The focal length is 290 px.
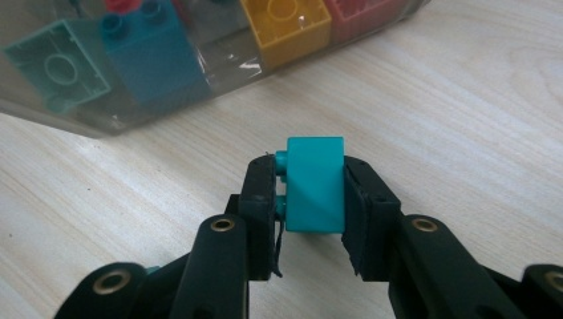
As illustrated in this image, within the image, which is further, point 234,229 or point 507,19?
point 507,19

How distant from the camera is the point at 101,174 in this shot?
0.459 ft

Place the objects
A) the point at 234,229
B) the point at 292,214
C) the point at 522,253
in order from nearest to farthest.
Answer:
the point at 234,229
the point at 292,214
the point at 522,253

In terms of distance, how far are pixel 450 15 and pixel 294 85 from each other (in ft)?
0.284

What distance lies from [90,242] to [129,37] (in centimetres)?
9.7

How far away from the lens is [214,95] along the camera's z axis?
140 mm

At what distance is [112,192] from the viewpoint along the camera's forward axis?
0.450 feet

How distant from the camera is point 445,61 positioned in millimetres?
138

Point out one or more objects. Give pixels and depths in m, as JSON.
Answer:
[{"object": "teal brick", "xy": [316, 185], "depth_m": 0.095}, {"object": "table", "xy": [464, 100], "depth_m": 0.132}]

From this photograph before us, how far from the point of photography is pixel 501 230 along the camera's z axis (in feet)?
0.385

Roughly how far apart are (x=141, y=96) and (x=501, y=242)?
6.20 inches

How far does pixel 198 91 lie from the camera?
0.430 ft

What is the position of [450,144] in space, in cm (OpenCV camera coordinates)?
(7.6, -0.7, 12.8)

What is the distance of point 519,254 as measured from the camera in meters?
0.114

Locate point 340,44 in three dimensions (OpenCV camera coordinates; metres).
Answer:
(0.029, -0.056, 0.141)

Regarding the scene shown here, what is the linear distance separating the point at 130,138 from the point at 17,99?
0.054 meters

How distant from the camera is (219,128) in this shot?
0.140m
